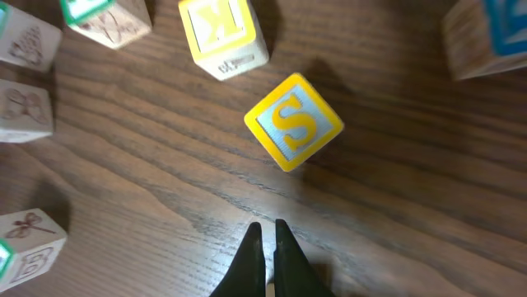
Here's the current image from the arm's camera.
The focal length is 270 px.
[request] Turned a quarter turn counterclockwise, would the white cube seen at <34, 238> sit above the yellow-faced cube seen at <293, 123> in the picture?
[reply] No
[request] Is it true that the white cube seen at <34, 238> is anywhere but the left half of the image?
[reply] No
